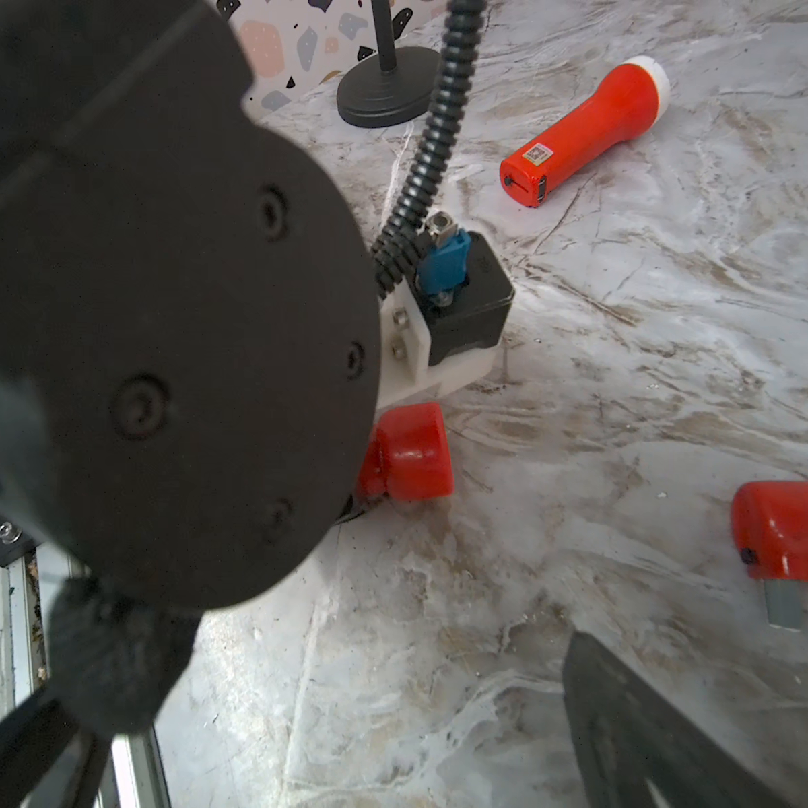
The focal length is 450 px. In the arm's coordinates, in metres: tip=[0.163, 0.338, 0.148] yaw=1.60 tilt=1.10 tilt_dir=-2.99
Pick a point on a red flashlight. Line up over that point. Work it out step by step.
Red flashlight: at (618, 113)
Going straight down, the gripper lands at: (414, 709)
Offset right in the picture ~ 0.176 m
Offset up in the picture ~ 0.329 m
Picture right, in the arm's axes = (cos(yaw), sin(yaw)) = (cos(1.60), sin(1.60)) = (-0.029, 1.000)
Picture up, in the arm's axes = (-sin(yaw), cos(yaw)) = (-1.000, -0.029)
Move = offset right * picture right + offset up * picture up = 0.176 * (-0.029, 1.000) + 0.329 * (-1.000, -0.029) = (-0.334, 0.166) m
Target = tip + move = (0.163, 0.338) + (-0.334, 0.166) = (-0.171, 0.504) m
Length of the move = sqrt((-0.334)**2 + 0.166**2) = 0.373 m
Lined up to begin with (within 0.02 m)? 0.373 >= 0.02, so no
